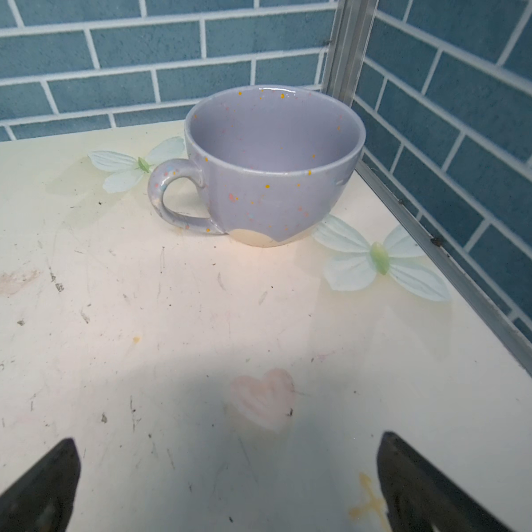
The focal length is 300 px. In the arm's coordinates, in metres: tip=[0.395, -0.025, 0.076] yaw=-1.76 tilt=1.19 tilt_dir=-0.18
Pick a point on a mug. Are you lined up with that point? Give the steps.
Mug: pixel (274, 141)
Going straight down, the gripper lands at: (224, 489)
Error right in the image ≈ 0.046 m
Error up in the image ≈ 0.225 m
Image right, in the arm's axes = (cos(yaw), sin(yaw)) = (cos(-1.76), sin(-1.76)) = (-0.188, -0.982)
Image up, in the arm's axes = (-sin(yaw), cos(yaw)) = (0.982, -0.188)
Move = error right * image right + error up * image up = 0.046 * (-0.188, -0.982) + 0.225 * (0.982, -0.188) = (0.212, -0.087) m
New position = tip + move = (0.395, -0.025) + (0.212, -0.087) = (0.607, -0.112) m
Length of the move = sqrt(0.212^2 + (-0.087)^2) = 0.229 m
Lined up (within 0.02 m)? 0.229 >= 0.02, so no
